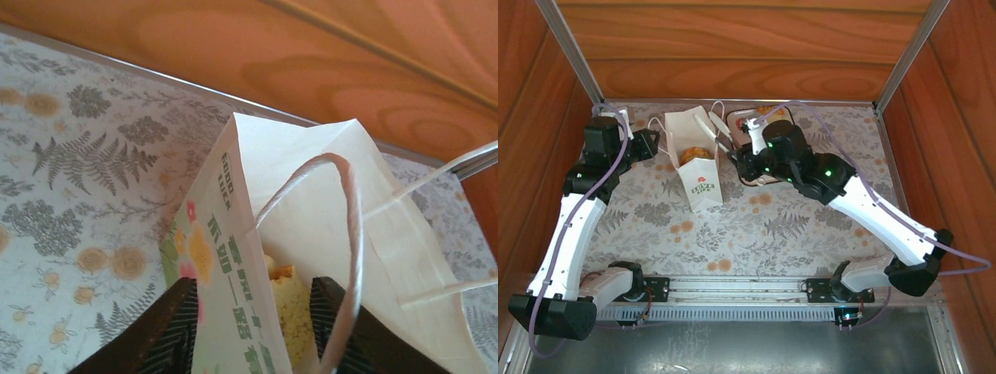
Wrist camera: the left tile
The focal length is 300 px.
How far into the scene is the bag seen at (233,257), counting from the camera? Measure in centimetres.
19.5 cm
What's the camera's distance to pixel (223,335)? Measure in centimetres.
22.4 cm
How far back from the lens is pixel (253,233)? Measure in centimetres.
16.6 cm
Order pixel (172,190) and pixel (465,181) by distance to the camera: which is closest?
pixel (172,190)
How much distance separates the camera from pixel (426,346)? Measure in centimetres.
19.5 cm
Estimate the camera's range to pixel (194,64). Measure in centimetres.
55.4 cm
